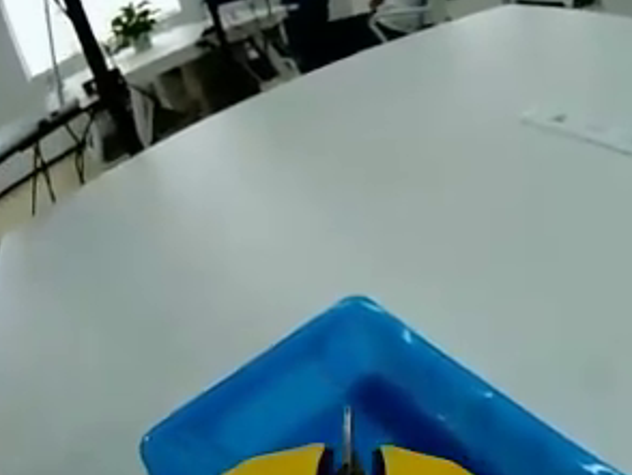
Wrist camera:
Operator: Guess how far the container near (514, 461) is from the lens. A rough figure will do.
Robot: approximately 14 centimetres
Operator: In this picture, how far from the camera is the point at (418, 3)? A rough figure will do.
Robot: approximately 195 centimetres
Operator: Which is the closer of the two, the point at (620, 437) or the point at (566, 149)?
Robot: the point at (620, 437)
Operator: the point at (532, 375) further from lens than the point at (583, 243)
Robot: no
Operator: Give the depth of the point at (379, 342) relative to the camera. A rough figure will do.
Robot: approximately 20 centimetres
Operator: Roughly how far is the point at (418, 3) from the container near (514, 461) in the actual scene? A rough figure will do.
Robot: approximately 221 centimetres
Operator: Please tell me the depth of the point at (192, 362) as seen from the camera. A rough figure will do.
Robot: approximately 27 centimetres
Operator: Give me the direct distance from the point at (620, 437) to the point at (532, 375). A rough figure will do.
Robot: approximately 6 centimetres
